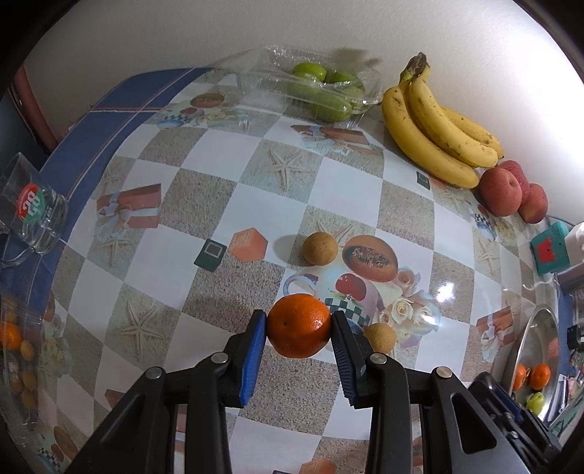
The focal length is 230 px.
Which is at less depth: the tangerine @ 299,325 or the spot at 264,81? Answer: the tangerine @ 299,325
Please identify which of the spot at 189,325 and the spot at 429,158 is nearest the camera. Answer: the spot at 189,325
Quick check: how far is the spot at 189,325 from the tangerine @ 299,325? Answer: about 0.095 metres
